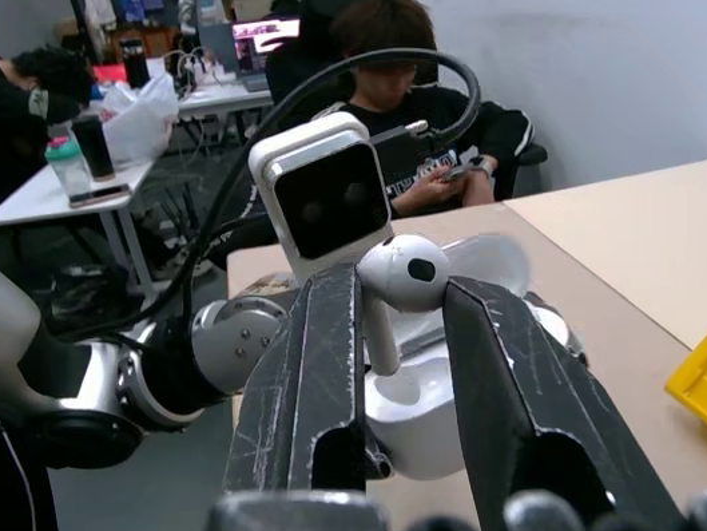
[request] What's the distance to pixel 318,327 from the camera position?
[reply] 2.9 in
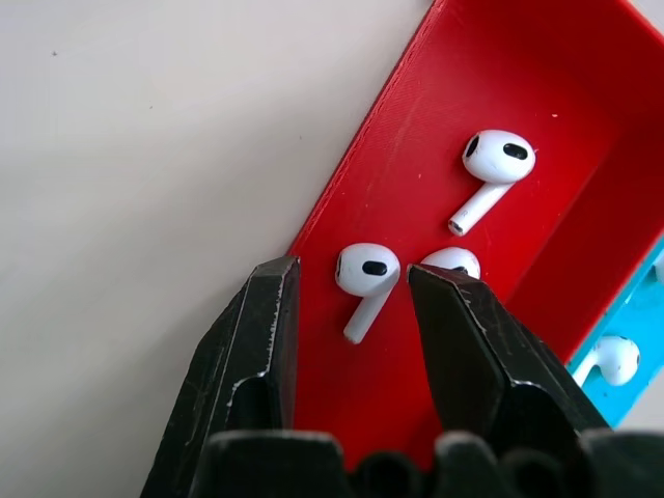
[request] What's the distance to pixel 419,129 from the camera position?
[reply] 4.5 in
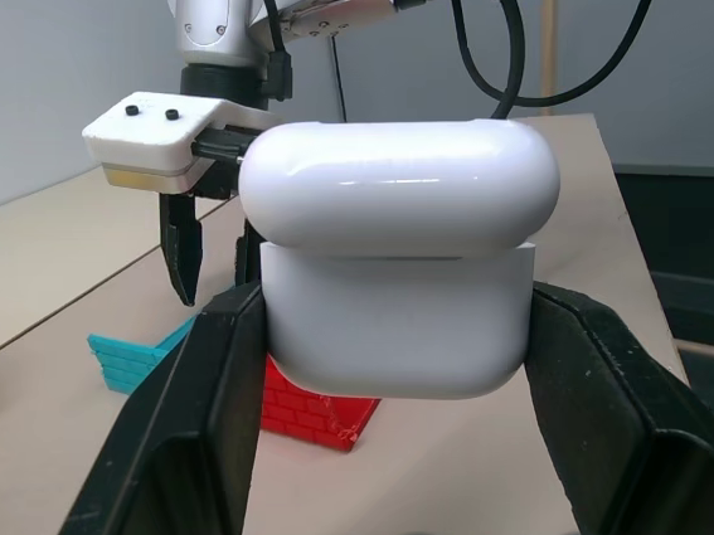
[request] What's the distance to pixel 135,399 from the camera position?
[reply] 2.5 in
